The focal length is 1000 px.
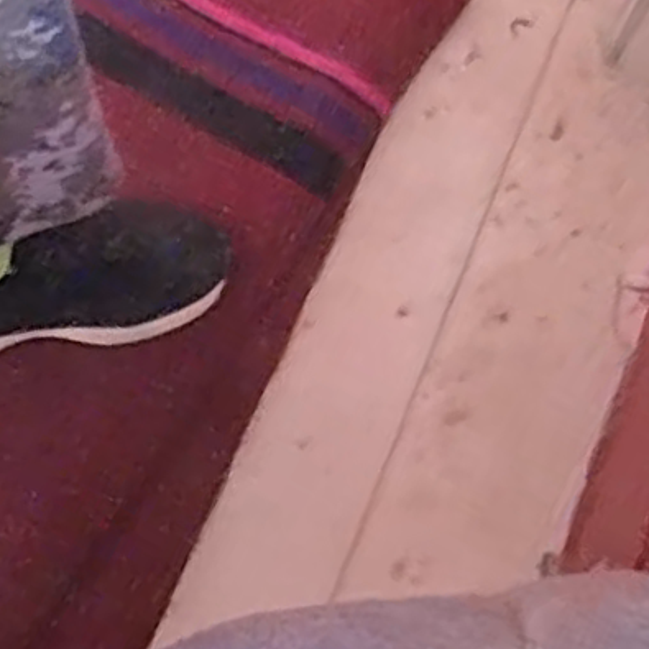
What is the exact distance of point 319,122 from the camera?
761 millimetres

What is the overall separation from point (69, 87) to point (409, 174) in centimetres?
37.0

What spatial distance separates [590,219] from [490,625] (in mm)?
481

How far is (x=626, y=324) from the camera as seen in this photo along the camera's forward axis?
0.748 metres

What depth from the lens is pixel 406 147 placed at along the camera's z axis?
795mm

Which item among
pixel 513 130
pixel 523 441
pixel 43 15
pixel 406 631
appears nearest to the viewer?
pixel 406 631

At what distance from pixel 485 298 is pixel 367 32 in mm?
225

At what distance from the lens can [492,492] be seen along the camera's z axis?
709mm

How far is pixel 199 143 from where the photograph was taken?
760mm

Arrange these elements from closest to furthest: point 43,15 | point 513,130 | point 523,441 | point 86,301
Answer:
point 43,15
point 86,301
point 523,441
point 513,130

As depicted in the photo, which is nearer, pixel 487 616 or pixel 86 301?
pixel 487 616

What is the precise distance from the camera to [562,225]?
77.4 centimetres

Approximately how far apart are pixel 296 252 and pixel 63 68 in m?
0.310

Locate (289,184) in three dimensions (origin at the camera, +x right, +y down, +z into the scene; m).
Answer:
(-0.026, -0.105, 0.751)

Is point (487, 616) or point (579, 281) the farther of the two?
point (579, 281)

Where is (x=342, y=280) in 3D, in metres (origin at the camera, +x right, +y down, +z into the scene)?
(0.013, -0.033, 0.738)

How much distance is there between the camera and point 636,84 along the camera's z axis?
813mm

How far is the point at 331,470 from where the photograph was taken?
0.702m

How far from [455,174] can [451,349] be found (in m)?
0.143

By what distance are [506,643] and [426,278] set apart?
0.429 meters

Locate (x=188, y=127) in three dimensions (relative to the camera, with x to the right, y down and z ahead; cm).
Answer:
(-10.4, -15.1, 76.2)

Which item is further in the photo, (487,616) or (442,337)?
(442,337)

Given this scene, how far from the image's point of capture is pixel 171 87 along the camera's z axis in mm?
770
